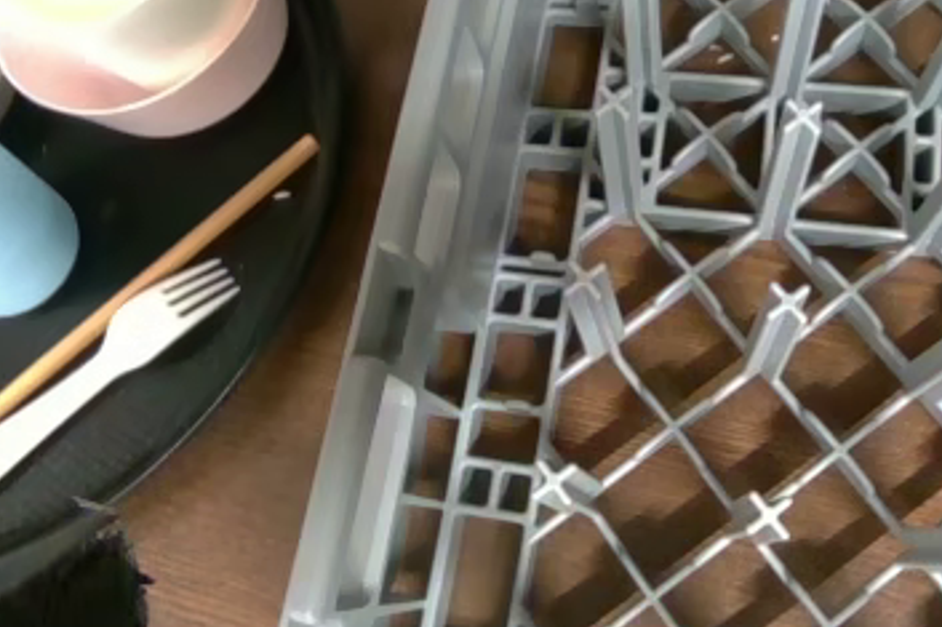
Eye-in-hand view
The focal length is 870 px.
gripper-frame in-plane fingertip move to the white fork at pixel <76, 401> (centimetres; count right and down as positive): (-18.4, 12.2)
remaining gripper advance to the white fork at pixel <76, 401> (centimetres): 20.6
